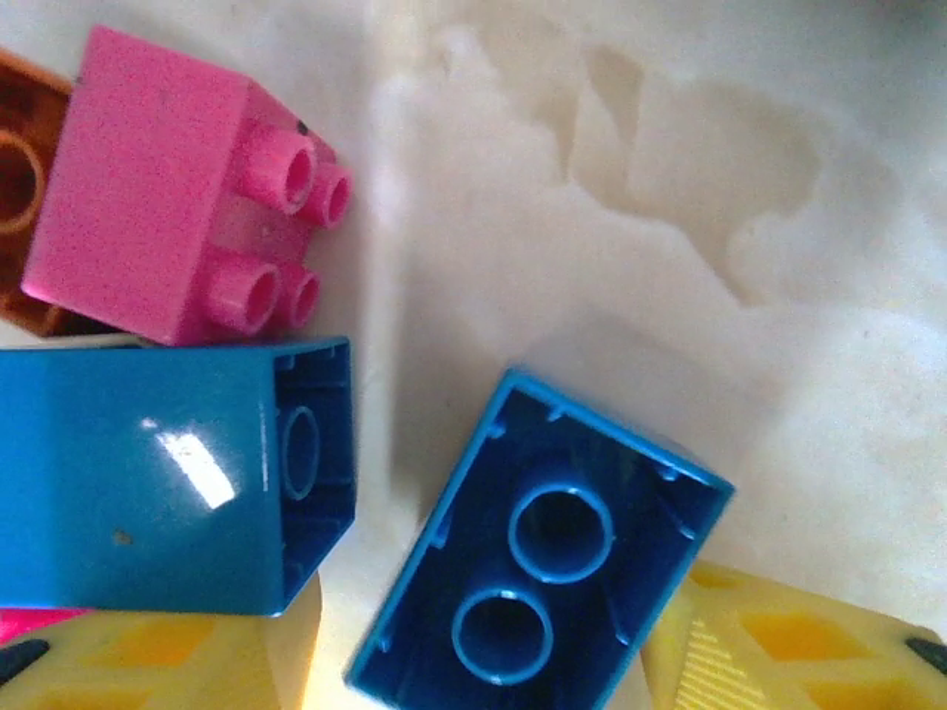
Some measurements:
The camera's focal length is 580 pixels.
Given the pink brick @ x=193, y=188 and the blue lego @ x=570, y=524, the closer one to the gripper is the blue lego.
